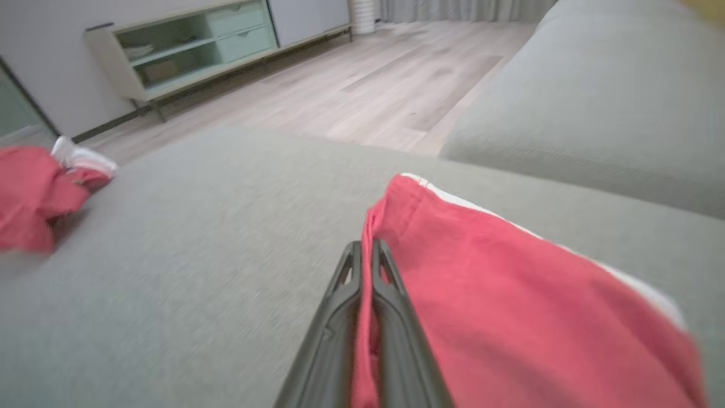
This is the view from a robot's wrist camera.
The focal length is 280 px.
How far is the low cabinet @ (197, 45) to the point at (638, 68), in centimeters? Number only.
204.3
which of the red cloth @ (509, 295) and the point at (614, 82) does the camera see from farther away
point at (614, 82)
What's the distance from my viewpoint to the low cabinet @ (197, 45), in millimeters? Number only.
1631
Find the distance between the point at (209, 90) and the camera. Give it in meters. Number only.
2.000
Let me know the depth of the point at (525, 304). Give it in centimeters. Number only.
15.0
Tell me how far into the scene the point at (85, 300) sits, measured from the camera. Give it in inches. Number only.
9.0
